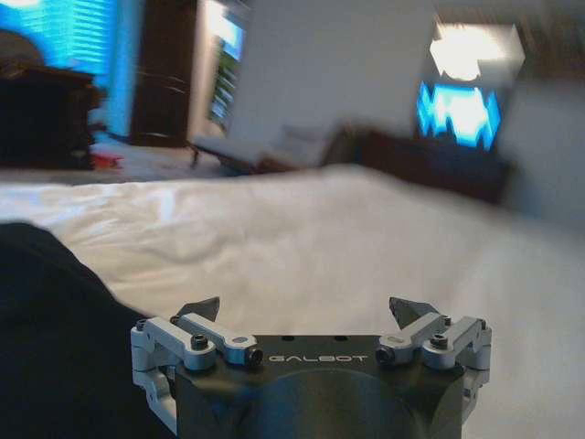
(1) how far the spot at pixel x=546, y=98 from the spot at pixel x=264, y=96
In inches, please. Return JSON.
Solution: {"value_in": 107.0}
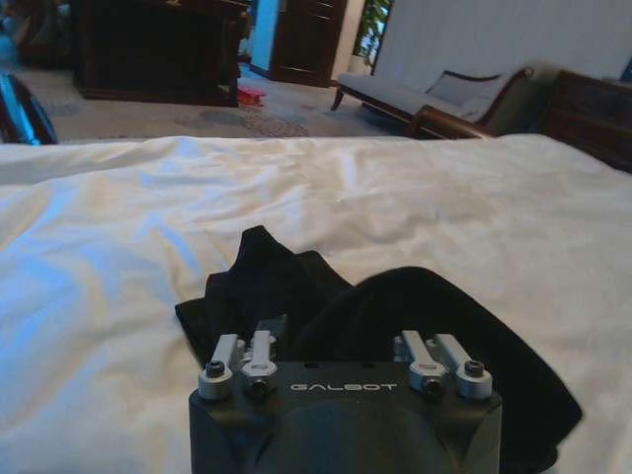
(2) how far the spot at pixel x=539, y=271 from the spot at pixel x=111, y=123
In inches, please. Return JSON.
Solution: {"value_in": 100.4}
